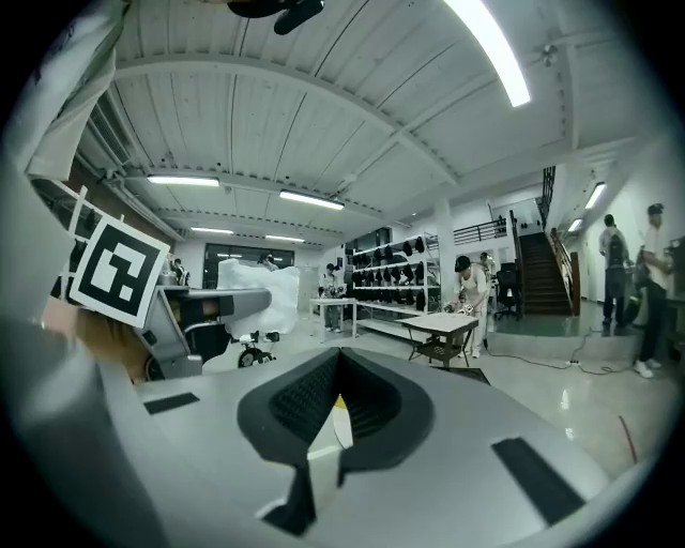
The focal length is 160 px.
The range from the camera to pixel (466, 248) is nineteen feet.
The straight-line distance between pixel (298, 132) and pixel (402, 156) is five feet.
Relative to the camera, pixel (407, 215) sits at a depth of ten feet.
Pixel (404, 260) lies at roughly nine feet from the camera.
